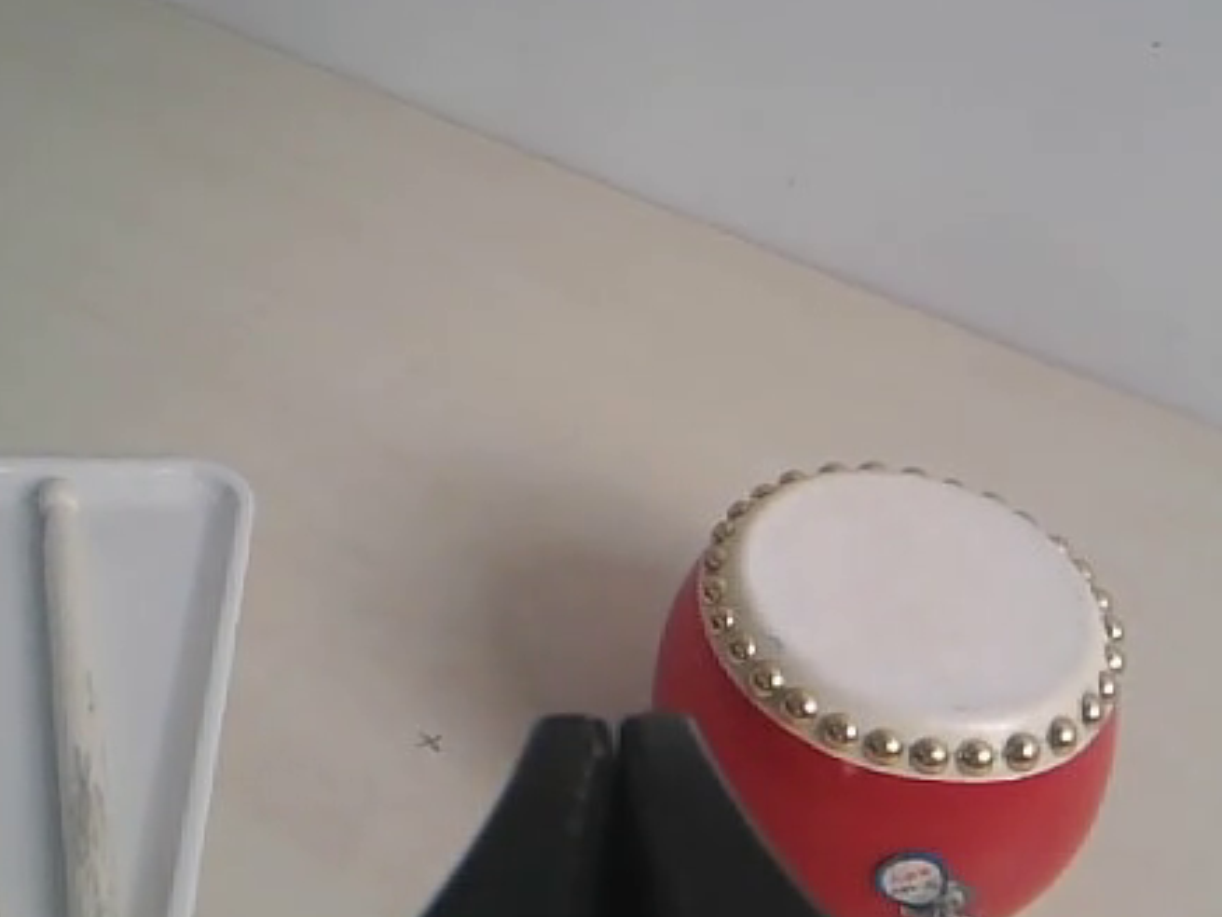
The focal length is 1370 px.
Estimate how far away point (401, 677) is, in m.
0.490
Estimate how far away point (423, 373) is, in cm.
64.0
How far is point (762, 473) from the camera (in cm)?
60.3
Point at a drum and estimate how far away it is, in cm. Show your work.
Pixel: (890, 655)
Edges: (745, 498), (1067, 866)
Apparent size = √((1067 - 745)² + (866 - 498)²) = 489 px
True size ≈ 13.9 cm
Distance from the camera = focal length · true size / apparent size = 1370 · 13.9 / 489 = 38.9 cm
